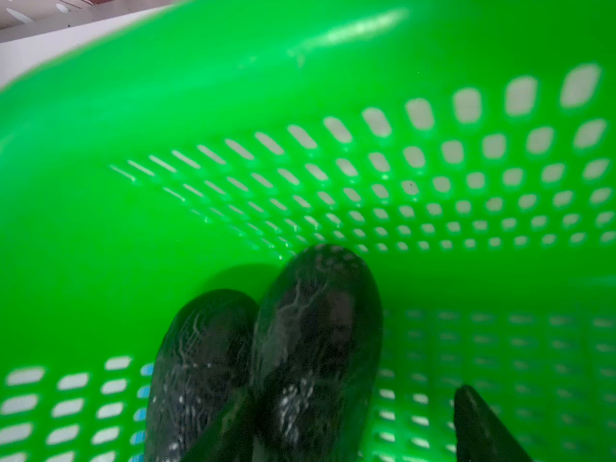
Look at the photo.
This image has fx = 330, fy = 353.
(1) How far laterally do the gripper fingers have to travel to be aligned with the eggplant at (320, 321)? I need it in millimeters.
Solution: Roughly 9 mm to the left.
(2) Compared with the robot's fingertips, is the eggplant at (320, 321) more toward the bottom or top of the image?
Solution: The eggplant at (320, 321) is nearer the top of the image than the robot's fingertips.
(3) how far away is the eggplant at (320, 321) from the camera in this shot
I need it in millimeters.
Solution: It's 85 mm away.
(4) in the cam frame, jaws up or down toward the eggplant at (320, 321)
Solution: Up in the wrist-cam view.
